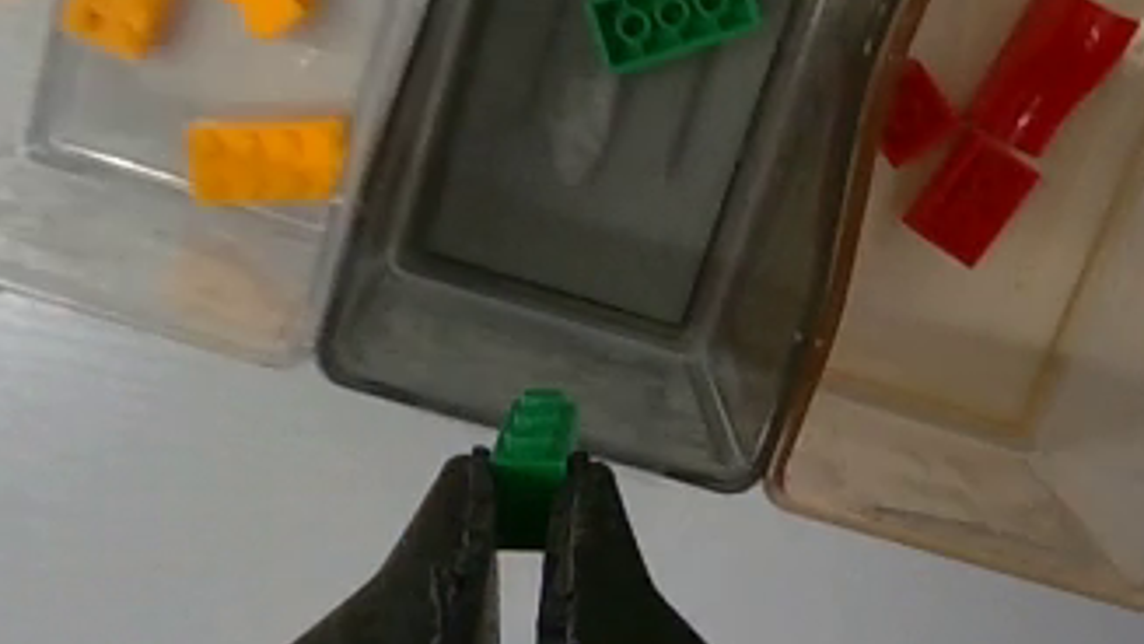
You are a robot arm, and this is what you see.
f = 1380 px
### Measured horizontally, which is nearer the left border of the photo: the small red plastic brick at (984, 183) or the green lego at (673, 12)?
the green lego

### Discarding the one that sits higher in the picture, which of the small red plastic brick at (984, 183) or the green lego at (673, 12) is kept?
the small red plastic brick

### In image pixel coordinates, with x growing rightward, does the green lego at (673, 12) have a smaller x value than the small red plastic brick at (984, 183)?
yes

